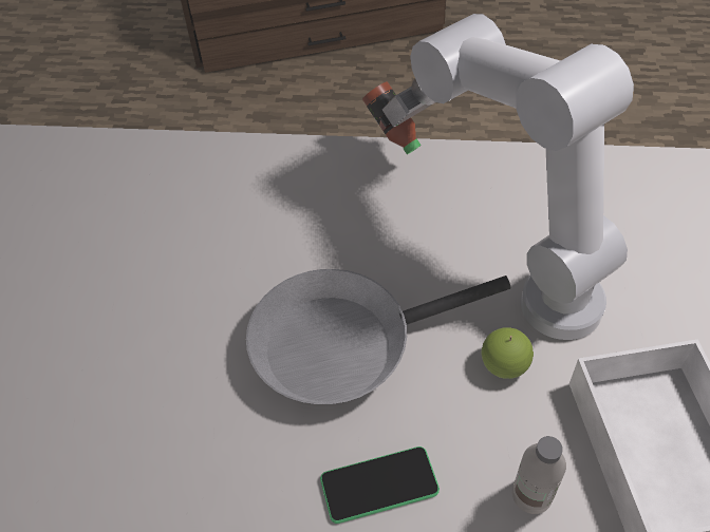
Input: Depth estimate for the pan at (337, 333), please. Answer in cm. Roughly is fine.
Output: 122 cm
Input: Measure the straight-line distance from the bottle at (396, 132) to the pan at (337, 333). Answer in cm. Roughly is fine.
Output: 37 cm
Input: Depth check: is the spot at pixel (106, 92) in front of the bottle at (396, 132) from the camera's point of view?
Output: no
